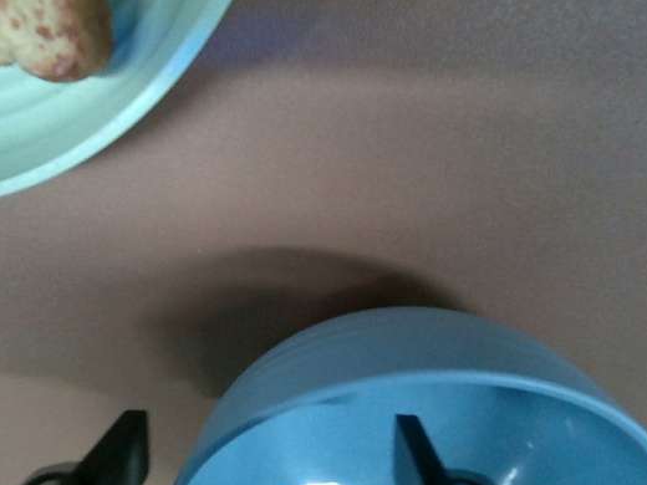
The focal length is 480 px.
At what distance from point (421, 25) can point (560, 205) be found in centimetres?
6.6

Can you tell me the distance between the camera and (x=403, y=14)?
0.380 feet

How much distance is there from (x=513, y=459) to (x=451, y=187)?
0.318ft

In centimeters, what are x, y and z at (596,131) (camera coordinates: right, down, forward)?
(7.2, -2.9, 13.1)

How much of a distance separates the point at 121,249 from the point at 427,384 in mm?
113

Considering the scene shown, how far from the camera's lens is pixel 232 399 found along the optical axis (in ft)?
0.379

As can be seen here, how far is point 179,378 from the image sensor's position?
0.171 meters

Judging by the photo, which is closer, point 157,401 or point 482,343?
point 482,343

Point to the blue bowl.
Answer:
[421,382]

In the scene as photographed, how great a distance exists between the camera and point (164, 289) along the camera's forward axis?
15.2 centimetres

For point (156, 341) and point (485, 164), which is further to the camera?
point (156, 341)

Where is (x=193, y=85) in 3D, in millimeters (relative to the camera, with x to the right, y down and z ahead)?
(-33, -40, 122)

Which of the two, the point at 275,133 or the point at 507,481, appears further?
the point at 507,481

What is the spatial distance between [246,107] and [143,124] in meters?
0.028

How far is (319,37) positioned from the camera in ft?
0.386

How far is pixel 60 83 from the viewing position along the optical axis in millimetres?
108

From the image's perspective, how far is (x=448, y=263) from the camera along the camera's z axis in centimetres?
15.0

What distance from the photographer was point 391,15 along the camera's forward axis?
0.116 metres
